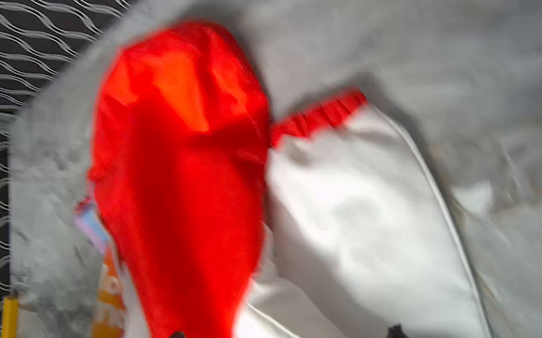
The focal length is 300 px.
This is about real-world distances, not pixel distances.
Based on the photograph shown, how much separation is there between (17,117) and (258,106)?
0.65m

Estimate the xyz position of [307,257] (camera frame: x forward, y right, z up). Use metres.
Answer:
(0.223, 0.028, -0.062)

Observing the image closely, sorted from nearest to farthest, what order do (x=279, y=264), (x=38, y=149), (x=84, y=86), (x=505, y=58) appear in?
(x=505, y=58) → (x=279, y=264) → (x=84, y=86) → (x=38, y=149)

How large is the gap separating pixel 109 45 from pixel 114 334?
37.3 centimetres

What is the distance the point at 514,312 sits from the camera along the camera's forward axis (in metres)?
0.17

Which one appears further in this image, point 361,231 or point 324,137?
point 324,137

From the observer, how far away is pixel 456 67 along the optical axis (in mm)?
192

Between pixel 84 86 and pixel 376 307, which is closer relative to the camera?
pixel 376 307

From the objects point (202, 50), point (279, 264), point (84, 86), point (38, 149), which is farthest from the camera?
point (38, 149)

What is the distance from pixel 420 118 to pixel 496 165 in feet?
0.17

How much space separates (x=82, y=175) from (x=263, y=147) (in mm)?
363

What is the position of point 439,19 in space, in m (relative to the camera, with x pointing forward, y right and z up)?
(0.200, 0.114, 0.094)

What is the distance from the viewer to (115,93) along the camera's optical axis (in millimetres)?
307

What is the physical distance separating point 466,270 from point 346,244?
73 mm

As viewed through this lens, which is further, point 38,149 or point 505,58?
point 38,149

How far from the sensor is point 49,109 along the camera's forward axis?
566mm

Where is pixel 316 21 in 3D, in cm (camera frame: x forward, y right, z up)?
(25.7, 3.9, 11.7)

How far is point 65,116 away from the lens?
1.727 feet

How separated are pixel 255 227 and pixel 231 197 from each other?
0.095 feet

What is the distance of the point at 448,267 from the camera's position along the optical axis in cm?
17.9

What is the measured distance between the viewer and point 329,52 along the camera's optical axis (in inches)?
9.80

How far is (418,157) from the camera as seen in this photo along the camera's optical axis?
193 millimetres

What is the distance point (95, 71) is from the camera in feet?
1.56
